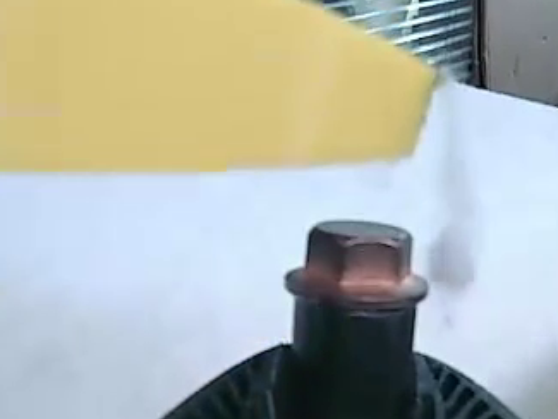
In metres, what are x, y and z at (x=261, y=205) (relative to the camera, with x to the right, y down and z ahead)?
(-0.008, -0.002, 0.382)

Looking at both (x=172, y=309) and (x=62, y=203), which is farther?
(x=62, y=203)

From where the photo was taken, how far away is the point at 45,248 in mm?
349

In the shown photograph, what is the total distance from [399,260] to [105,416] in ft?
0.52

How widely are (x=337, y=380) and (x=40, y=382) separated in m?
0.17

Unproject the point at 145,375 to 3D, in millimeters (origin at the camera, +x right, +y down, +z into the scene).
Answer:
(-44, 55, 263)

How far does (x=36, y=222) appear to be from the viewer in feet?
1.22

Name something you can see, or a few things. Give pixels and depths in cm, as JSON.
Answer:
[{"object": "bolt", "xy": [359, 267], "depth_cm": 11.3}]

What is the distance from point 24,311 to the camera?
303 mm

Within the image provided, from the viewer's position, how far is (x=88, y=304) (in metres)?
0.30

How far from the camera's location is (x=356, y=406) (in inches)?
4.55

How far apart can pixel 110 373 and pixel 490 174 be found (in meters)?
0.23

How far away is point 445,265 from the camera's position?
320 mm

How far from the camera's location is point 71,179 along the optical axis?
0.42 meters

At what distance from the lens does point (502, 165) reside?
420mm

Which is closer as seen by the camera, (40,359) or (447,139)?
(40,359)

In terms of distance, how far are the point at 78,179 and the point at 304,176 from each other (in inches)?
4.55

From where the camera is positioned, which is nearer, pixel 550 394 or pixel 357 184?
pixel 550 394
